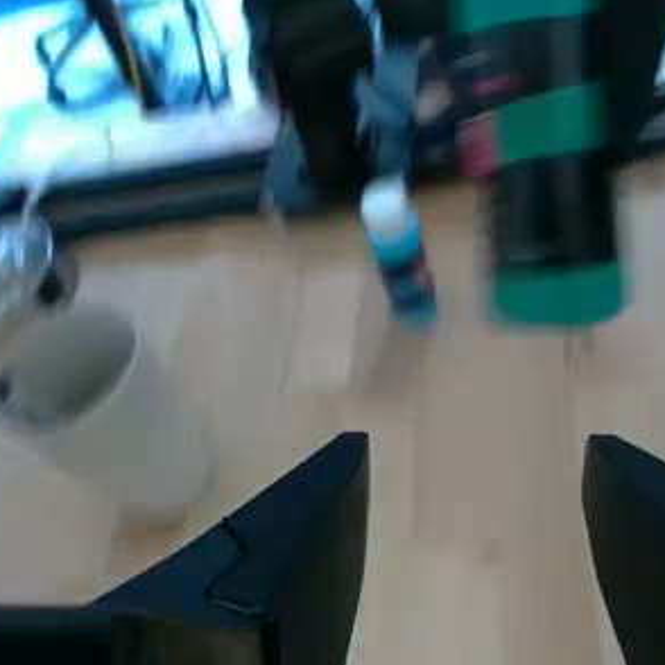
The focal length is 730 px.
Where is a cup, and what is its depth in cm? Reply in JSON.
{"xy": [100, 408], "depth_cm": 34.7}
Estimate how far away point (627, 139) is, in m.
0.152
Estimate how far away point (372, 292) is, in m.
0.532
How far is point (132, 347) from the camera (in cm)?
39.5
